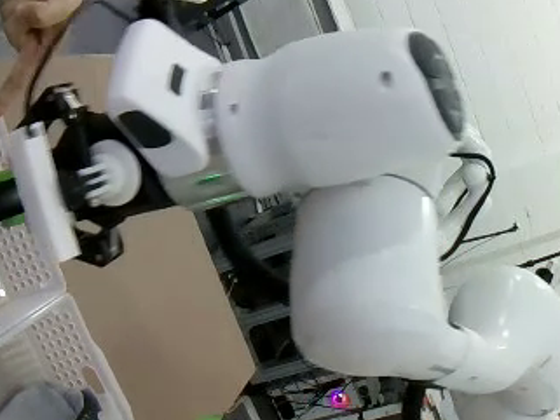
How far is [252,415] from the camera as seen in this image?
115.44 inches

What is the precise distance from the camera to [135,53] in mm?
346

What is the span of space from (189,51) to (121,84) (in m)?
0.057

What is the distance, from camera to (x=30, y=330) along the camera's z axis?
640 millimetres

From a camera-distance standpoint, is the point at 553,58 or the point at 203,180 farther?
the point at 553,58

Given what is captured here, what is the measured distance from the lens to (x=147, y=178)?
0.380 metres

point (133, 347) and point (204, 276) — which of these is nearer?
point (133, 347)

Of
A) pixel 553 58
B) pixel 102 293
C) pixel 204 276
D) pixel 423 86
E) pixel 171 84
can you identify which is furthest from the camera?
pixel 553 58

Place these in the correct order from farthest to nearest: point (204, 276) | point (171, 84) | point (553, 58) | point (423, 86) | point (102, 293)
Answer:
point (553, 58) > point (204, 276) > point (102, 293) > point (171, 84) > point (423, 86)

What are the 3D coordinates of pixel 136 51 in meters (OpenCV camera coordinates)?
(-0.083, -0.089, 0.346)

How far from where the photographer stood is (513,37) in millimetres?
3794

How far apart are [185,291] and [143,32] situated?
2.238 ft

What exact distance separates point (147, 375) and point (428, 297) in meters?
0.540

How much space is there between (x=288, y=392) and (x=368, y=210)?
2.818m

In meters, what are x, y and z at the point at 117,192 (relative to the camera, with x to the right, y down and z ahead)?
(-0.096, -0.010, 0.367)

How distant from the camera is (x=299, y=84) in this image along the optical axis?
34.6 cm

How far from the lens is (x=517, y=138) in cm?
396.8

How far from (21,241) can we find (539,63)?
12.594 feet

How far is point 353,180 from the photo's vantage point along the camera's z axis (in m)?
0.383

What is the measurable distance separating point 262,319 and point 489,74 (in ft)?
7.525

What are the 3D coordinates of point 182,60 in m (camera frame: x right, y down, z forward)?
(-0.060, -0.088, 0.368)

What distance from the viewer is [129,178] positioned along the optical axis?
0.368 m

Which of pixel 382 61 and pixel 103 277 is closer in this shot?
pixel 382 61
